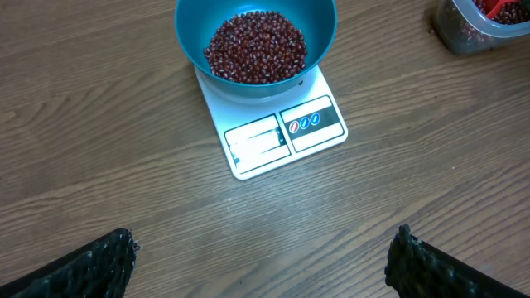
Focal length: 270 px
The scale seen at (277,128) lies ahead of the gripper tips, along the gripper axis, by 9 in.
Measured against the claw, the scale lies right.
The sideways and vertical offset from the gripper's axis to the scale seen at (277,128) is 1 in right and 2 in down.
